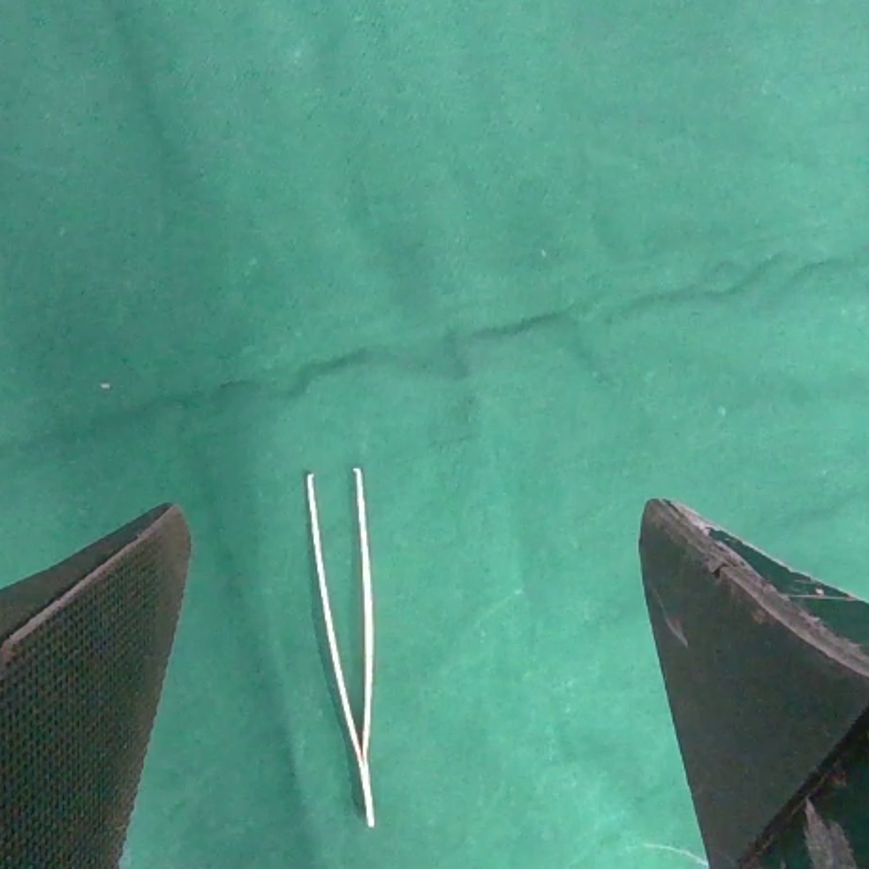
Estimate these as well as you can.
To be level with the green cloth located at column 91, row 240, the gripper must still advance 133 millimetres.
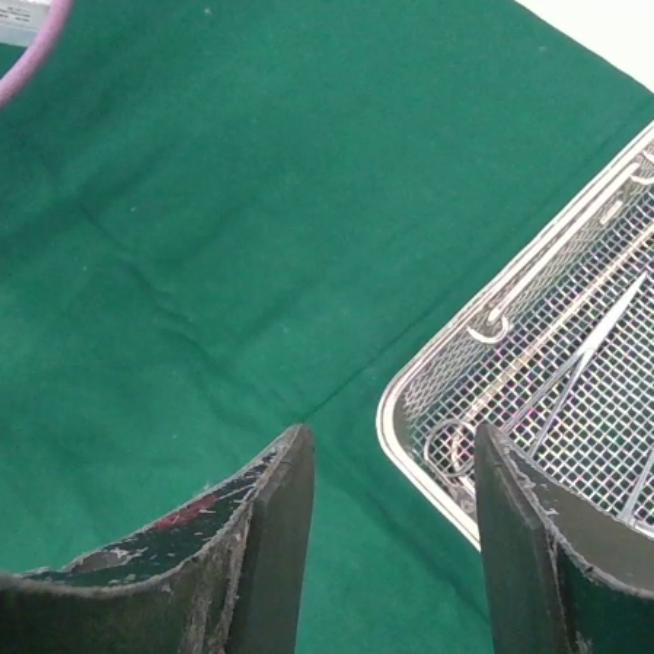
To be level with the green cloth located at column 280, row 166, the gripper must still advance 268 millimetres.
